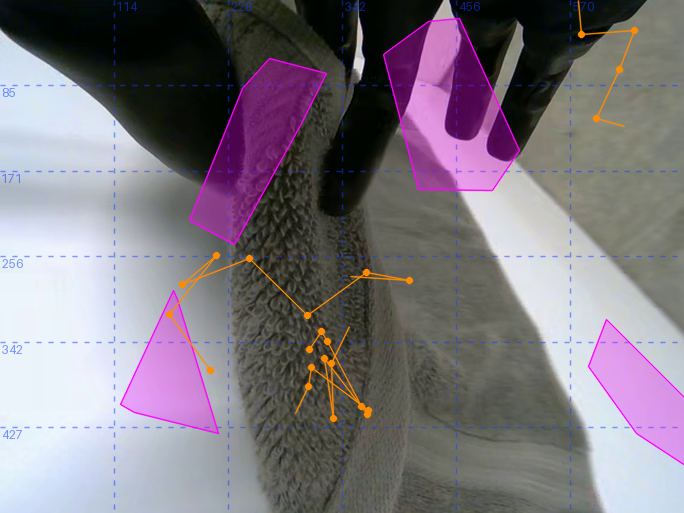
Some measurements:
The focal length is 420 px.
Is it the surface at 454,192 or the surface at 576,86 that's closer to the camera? The surface at 454,192 is nearer the lens.
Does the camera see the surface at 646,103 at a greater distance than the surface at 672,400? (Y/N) Y
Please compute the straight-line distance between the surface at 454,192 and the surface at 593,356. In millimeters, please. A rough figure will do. About 261 mm.
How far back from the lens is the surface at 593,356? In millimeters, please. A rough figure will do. About 453 mm from the camera.
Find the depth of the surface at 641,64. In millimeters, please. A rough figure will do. The camera is 655 mm from the surface at 641,64.
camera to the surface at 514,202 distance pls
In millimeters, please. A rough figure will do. About 655 mm from the camera.
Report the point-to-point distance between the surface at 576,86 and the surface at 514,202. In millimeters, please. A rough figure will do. Looks like 276 mm.
